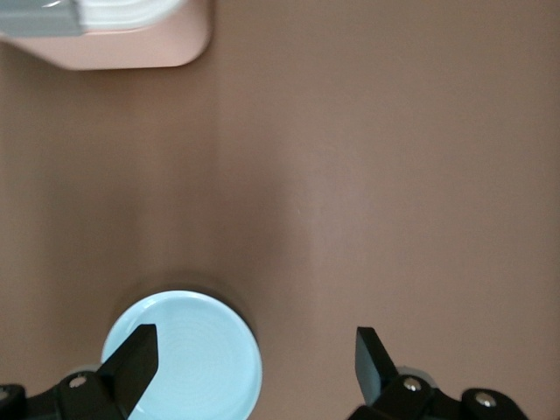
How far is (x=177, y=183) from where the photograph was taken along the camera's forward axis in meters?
0.40

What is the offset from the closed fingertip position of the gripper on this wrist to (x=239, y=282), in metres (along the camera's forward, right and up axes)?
(0.237, -0.040, -0.024)

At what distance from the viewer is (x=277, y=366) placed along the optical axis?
1.321 ft

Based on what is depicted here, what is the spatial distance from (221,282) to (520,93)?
16.26 inches

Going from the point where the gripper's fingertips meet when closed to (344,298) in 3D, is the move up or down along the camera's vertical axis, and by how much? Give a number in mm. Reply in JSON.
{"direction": "down", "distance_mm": 43}

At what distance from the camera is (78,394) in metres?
0.10

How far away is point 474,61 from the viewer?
390mm

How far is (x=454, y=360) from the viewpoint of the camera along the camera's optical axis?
0.40 m

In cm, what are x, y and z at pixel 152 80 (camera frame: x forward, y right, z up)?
(39.8, -15.3, 15.5)

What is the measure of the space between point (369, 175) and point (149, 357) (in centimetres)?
31.7

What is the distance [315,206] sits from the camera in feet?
1.30

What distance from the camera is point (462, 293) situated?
15.63 inches

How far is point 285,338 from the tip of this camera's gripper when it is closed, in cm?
25.5

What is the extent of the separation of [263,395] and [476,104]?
426 millimetres

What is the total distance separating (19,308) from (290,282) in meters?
0.33

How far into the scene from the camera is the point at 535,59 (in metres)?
0.39

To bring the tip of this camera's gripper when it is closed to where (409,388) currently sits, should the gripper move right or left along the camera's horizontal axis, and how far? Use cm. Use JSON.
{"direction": "right", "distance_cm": 5.0}

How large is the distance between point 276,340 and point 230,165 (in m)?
0.21

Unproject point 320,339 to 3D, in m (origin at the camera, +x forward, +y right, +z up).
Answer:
(0.401, 0.046, -0.151)

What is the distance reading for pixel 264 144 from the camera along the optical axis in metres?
0.40

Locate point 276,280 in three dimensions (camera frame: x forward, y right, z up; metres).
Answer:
(0.400, -0.007, -0.081)

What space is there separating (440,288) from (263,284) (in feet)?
0.68
